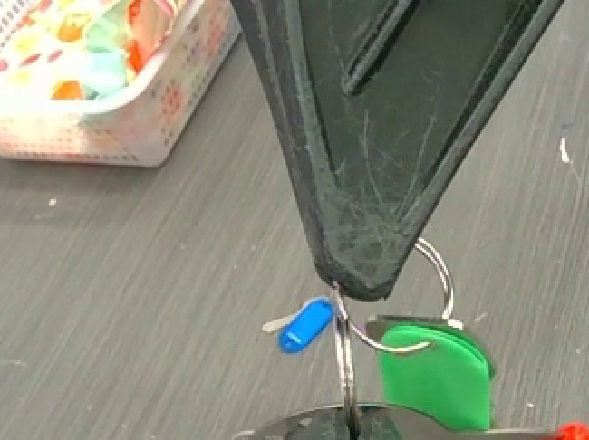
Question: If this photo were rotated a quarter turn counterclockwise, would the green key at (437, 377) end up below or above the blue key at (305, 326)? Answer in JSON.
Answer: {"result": "above"}

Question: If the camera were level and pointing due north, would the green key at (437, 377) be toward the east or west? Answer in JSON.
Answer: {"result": "east"}

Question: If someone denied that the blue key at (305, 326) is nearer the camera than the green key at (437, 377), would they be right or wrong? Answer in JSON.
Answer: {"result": "right"}

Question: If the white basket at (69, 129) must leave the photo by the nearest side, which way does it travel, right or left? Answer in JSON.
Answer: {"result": "left"}

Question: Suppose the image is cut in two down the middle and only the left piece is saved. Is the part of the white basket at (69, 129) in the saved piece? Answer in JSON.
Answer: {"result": "yes"}

